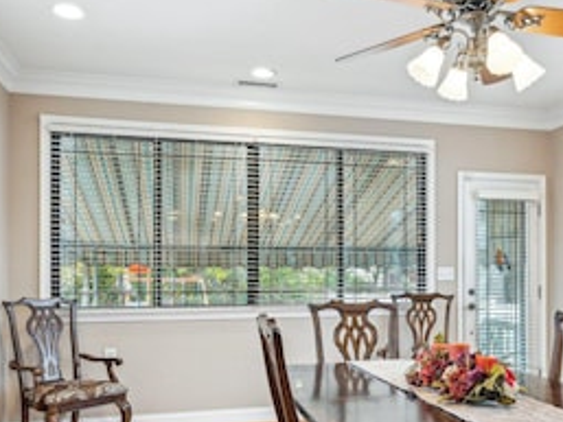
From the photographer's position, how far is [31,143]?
4.58 meters

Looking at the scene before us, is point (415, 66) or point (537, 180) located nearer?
point (415, 66)

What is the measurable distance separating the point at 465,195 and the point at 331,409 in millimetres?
3523

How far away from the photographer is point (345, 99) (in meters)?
5.00

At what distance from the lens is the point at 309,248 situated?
4.96 m

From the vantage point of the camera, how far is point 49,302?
4.19 m

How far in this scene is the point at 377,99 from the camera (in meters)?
5.03

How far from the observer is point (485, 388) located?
211 cm

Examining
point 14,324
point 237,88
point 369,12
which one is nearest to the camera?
point 369,12

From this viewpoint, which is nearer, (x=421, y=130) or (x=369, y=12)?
(x=369, y=12)

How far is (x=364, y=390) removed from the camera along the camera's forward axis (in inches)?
96.0

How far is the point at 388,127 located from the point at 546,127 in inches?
59.0

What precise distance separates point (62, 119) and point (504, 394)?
3.71m

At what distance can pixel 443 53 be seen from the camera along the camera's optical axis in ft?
8.03

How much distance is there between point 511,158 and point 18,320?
4.18 meters

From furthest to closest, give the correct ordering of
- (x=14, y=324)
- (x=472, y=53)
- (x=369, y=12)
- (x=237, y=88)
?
(x=237, y=88) → (x=14, y=324) → (x=369, y=12) → (x=472, y=53)

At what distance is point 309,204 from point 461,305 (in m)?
1.58

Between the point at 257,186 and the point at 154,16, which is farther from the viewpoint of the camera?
the point at 257,186

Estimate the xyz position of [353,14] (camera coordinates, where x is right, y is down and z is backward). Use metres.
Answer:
(0.42, -1.10, -3.47)

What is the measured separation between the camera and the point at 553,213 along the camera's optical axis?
533cm

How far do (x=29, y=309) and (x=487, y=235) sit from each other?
3719 millimetres

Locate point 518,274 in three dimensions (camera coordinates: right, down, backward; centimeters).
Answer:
(212, 57, -531)

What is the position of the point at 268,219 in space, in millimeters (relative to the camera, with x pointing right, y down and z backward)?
(-89, 79, -4896)
